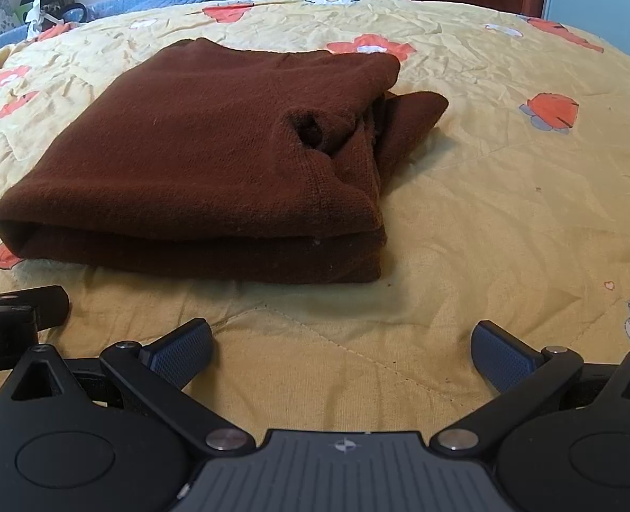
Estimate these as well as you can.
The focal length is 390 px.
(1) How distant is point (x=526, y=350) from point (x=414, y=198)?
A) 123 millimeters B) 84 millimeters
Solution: A
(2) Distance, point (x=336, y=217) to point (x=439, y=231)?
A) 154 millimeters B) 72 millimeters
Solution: B
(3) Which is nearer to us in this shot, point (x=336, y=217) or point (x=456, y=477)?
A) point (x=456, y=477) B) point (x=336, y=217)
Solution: A
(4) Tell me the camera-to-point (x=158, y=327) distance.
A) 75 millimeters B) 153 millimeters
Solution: B
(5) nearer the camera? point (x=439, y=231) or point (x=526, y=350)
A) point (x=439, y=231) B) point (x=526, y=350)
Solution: B
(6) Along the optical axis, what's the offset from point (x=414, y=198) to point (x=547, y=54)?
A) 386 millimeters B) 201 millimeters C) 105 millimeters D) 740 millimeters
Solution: B
